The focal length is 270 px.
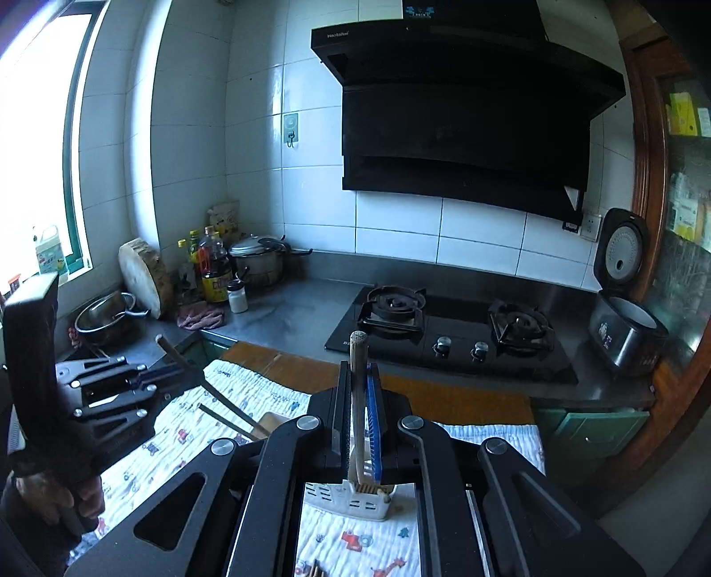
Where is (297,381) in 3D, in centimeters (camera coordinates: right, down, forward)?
(-13.1, 18.1, 60.5)

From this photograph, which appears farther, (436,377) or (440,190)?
(440,190)

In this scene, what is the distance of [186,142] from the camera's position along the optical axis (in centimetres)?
83.0

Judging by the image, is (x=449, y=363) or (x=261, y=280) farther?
(x=261, y=280)

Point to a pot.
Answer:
(253, 262)

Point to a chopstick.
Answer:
(231, 406)

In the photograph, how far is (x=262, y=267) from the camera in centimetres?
102.8

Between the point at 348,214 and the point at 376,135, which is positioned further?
the point at 348,214

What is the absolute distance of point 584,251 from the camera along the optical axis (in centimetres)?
78.9

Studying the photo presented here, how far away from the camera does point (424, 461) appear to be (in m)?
0.060

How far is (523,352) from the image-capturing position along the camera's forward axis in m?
0.701

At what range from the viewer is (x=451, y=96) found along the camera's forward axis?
654 mm

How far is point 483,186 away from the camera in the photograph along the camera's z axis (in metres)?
0.794

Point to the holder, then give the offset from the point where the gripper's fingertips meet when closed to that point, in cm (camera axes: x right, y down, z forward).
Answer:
[350, 499], offset (-0.6, 21.8, 15.8)

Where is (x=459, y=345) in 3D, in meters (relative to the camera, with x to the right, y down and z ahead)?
(0.305, 0.125, 0.746)

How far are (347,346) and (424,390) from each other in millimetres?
250

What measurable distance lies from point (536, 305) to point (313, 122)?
115.1cm

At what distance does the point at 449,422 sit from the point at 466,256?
683 mm

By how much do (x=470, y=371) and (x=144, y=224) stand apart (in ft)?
4.144

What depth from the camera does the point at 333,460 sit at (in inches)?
2.63
